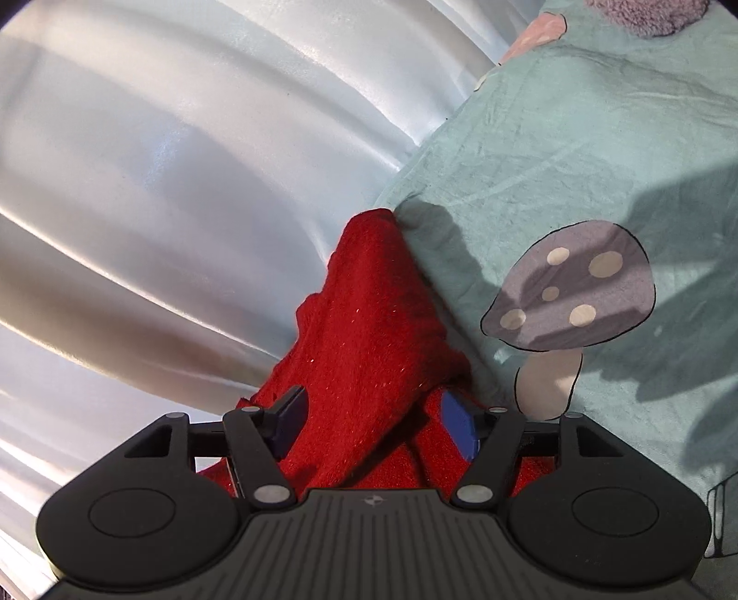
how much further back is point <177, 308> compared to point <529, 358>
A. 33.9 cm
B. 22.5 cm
B.

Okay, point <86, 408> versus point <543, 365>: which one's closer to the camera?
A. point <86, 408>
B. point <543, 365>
B.

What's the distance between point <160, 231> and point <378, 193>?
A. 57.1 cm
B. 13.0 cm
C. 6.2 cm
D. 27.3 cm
D.

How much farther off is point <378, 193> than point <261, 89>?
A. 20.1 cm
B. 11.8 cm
B.

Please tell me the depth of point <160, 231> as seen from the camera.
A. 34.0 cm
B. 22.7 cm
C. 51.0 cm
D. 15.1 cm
A.

